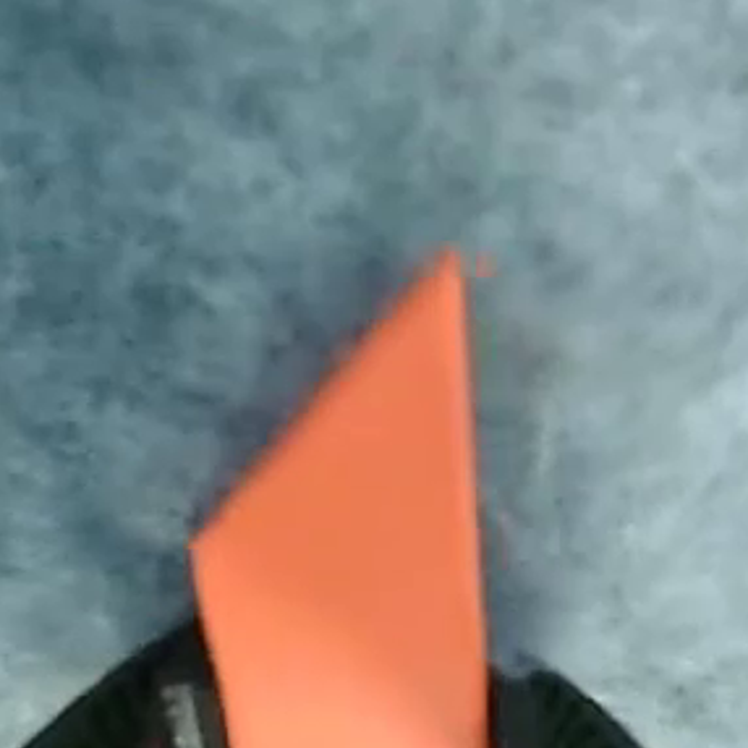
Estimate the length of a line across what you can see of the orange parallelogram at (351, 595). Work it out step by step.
True size ≈ 2.3 cm
Edge pixels: (198, 605), (482, 588)
Size in the image = √((482 - 198)² + (605 - 588)²) = 285 px
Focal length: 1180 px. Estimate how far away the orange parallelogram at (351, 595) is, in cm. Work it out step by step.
Depth = focal length · true size / size in the image = 1180 · 2.3 / 285 = 9.5 cm
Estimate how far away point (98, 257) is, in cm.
9.3
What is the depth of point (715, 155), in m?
0.09
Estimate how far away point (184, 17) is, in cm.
8.5
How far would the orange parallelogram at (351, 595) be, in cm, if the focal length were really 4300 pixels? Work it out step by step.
Depth = focal length · true size / size in the image = 4300 · 2.3 / 285 = 34.7 cm
